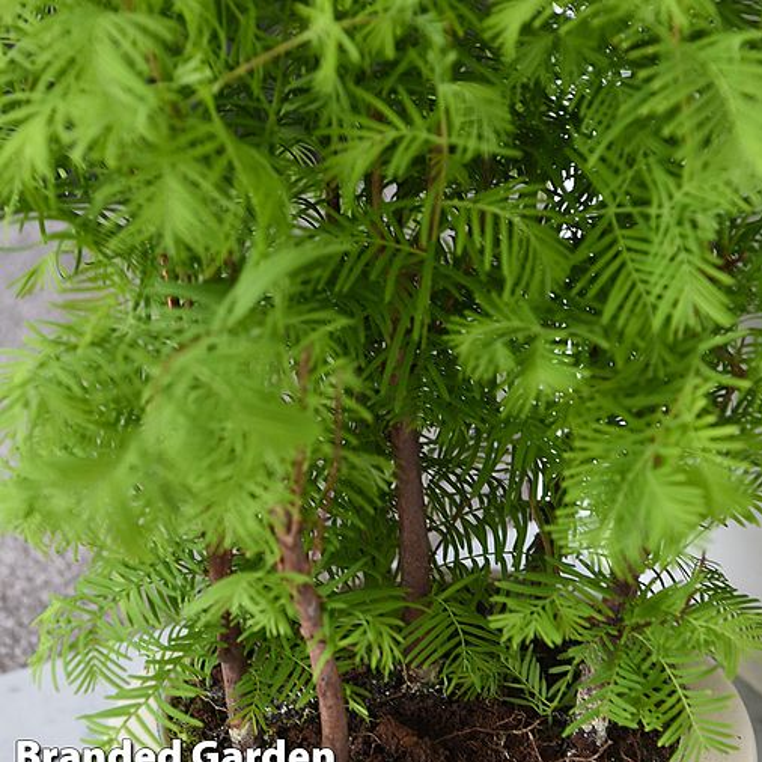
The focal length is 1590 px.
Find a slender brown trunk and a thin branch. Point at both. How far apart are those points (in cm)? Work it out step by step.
Slender brown trunk: pixel (320, 658), depth: about 57.8 cm
Thin branch: pixel (280, 51), depth: about 48.3 cm
Offset in the image plane: about 19.8 cm
Depth offset = 57.8 - 48.3 = 9.5 cm
Total distance = sqrt(offset in the image plane^2 + depth offset^2) = sqrt(19.8^2 + 9.5^2) = 22.0 cm
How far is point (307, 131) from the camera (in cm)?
55.4
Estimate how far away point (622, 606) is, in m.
0.63
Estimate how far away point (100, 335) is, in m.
0.53
